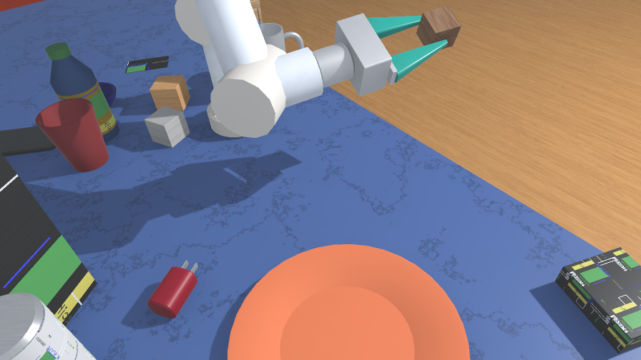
**Depth order question: does the card @ x=147, y=64 come after the block @ x=438, y=26 going away from the camera? Yes or no?**
Yes

**depth from camera for the bottle @ x=80, y=86**
~62.8 centimetres

**How far is pixel x=47, y=28 from where the picture was taken?**
~108.3 centimetres

**What's the distance from my viewpoint to pixel x=335, y=293?**
~45.7 centimetres

**which of pixel x=145, y=332 and pixel x=21, y=340 does the camera see from farther away**
Pixel x=145, y=332

**How far is the bottle @ x=80, y=86 from pixel x=232, y=339?**
~45.6 centimetres

**At what distance from the camera does pixel x=232, y=339 appear?**
~41.3 centimetres

**Which has the lower depth value, pixel x=619, y=193 or pixel x=325, y=33?**
Pixel x=619, y=193

